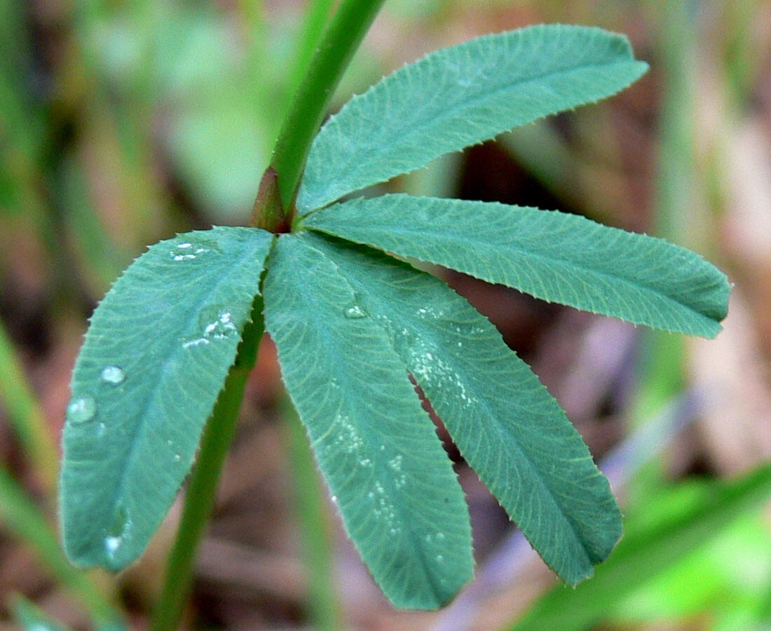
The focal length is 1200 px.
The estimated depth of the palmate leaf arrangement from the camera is 11.7 centimetres.
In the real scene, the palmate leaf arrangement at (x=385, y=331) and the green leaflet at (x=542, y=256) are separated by 2.0 centimetres, point to point.
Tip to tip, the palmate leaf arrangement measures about 7.1 centimetres.
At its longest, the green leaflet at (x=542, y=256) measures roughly 4.4 centimetres.
